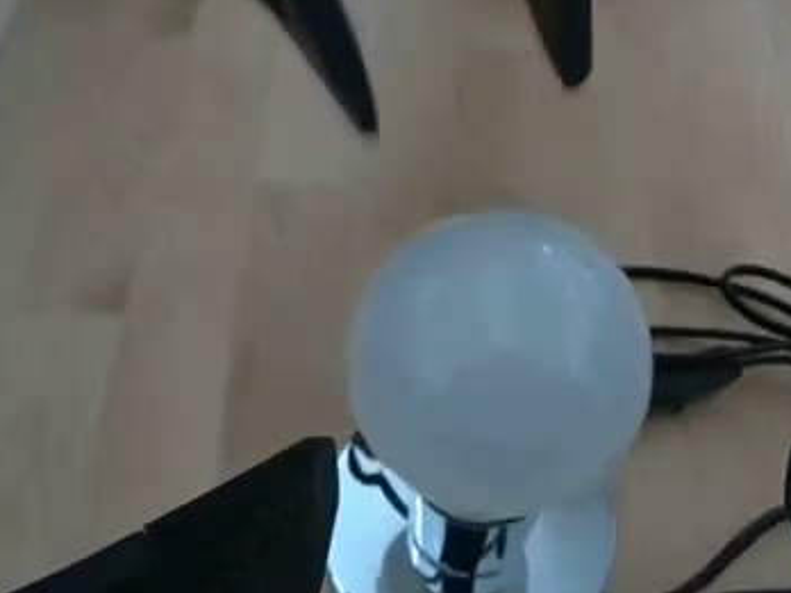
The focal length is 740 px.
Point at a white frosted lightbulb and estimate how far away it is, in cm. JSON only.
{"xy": [501, 332], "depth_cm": 12.9}
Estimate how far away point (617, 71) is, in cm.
37.9
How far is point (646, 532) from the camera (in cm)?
26.3
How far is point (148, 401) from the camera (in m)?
0.268
